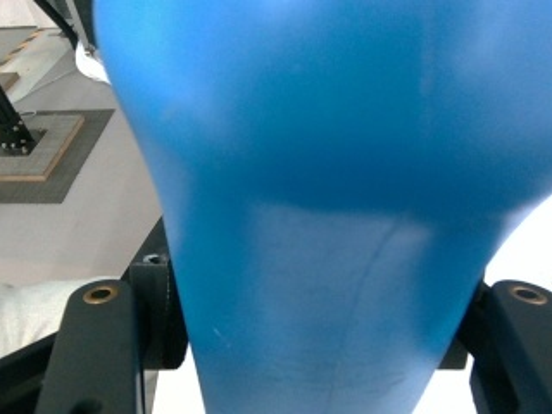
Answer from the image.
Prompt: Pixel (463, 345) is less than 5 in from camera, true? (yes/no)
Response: Yes

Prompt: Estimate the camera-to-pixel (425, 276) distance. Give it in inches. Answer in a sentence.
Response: Pixel (425, 276) lies at roughly 2.1 in from the camera.

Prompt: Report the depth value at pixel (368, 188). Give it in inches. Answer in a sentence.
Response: From the viewpoint of this photo, pixel (368, 188) is 1.6 in away.

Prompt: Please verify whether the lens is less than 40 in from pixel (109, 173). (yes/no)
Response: No

